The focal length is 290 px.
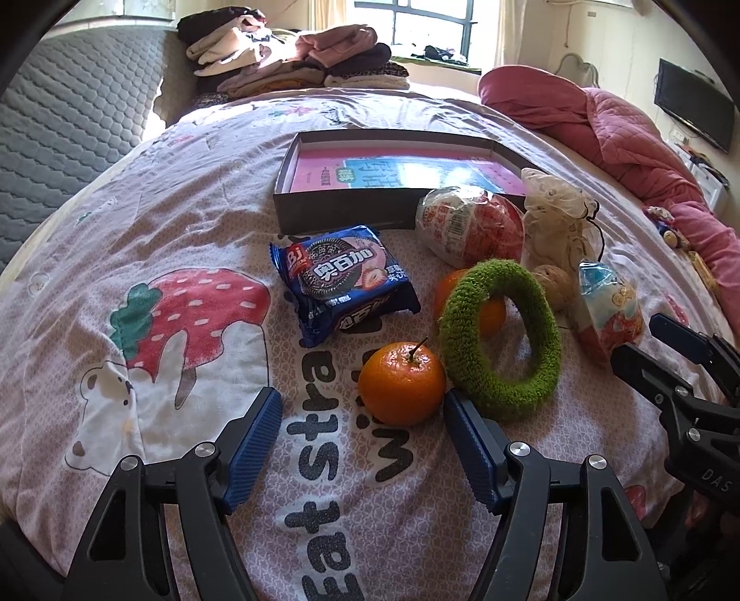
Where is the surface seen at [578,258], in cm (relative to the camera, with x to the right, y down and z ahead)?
(15.8, -4.4, 16.5)

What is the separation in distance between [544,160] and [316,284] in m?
0.555

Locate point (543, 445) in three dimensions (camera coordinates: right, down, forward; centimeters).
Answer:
(8.4, 6.1, 10.6)

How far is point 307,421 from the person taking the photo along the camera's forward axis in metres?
0.119

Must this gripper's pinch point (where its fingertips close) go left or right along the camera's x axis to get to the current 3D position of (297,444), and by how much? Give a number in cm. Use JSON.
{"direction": "left", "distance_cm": 2.9}

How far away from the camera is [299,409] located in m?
0.122

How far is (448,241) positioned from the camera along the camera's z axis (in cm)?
16.0

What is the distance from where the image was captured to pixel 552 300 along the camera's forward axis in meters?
0.146

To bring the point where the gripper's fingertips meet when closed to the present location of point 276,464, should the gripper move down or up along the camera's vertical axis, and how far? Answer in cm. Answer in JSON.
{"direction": "down", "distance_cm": 2.7}

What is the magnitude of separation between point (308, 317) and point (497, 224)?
0.115m

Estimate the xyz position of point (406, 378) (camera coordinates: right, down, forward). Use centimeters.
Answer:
(1.7, 2.5, 11.2)

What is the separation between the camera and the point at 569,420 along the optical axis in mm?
113

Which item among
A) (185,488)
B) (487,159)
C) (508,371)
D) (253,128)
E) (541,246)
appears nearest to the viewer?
(185,488)

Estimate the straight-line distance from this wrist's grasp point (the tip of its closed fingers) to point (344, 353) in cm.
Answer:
2.4

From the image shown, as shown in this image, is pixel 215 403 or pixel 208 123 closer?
pixel 215 403

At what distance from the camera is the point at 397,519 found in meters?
0.091

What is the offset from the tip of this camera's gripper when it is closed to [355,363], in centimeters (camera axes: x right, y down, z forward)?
(-0.5, -1.2, 1.1)

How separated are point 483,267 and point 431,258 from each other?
0.068m

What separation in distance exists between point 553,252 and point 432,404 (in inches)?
5.80

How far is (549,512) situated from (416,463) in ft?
0.231

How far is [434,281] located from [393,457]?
0.354ft

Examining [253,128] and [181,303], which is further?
[253,128]

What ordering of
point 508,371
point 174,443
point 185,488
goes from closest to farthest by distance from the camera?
point 185,488 < point 174,443 < point 508,371

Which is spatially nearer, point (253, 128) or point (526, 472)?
point (526, 472)

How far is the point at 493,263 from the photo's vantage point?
0.124 m

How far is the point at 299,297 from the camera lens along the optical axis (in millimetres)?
138

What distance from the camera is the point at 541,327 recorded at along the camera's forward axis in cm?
12.9
